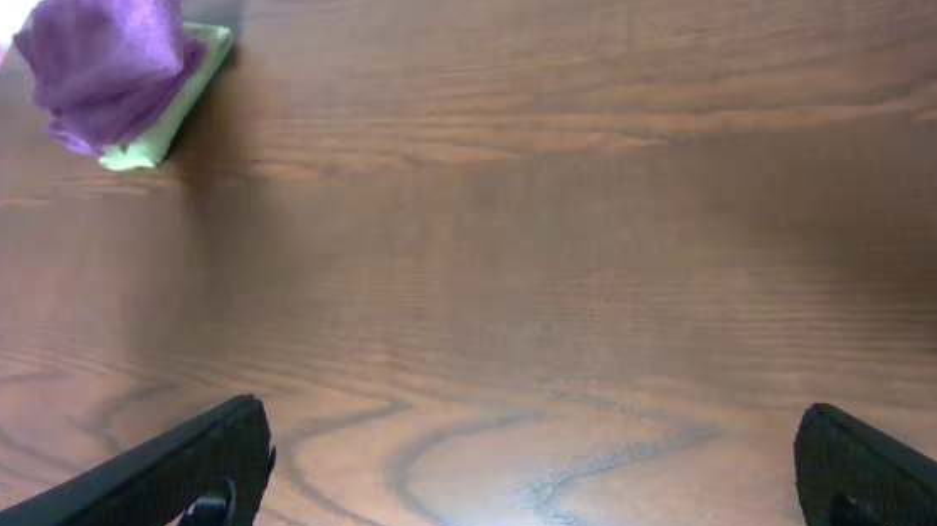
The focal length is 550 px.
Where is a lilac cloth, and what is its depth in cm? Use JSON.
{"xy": [113, 54], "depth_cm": 52.7}
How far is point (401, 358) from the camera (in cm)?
37.3
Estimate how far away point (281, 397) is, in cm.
39.6
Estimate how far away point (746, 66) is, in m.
0.359
